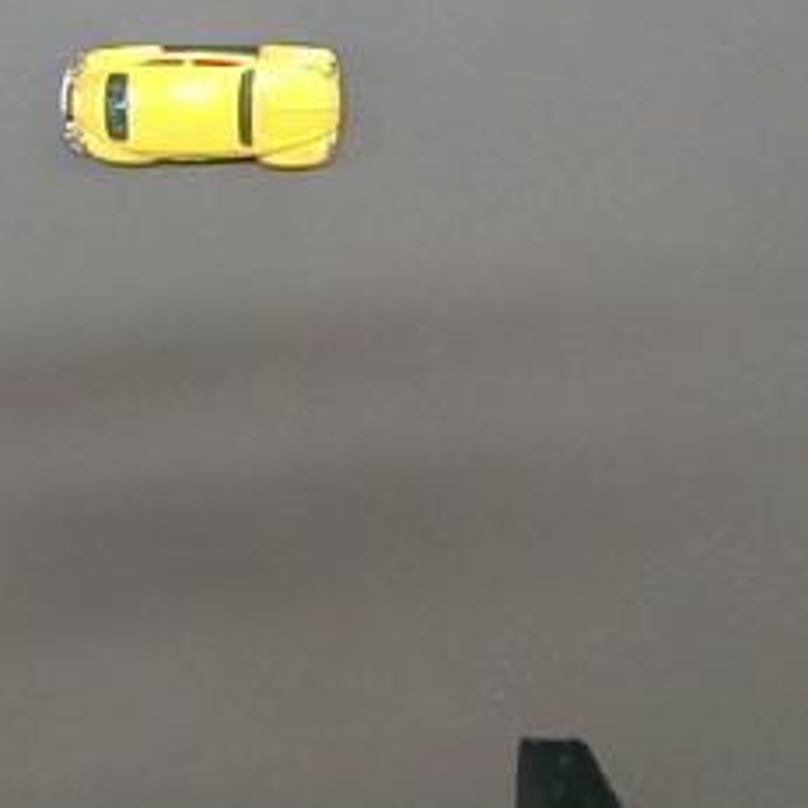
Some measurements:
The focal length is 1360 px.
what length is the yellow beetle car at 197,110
about 109 mm
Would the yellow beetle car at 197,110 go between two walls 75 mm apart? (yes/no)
yes
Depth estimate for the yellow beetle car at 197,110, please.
about 515 mm
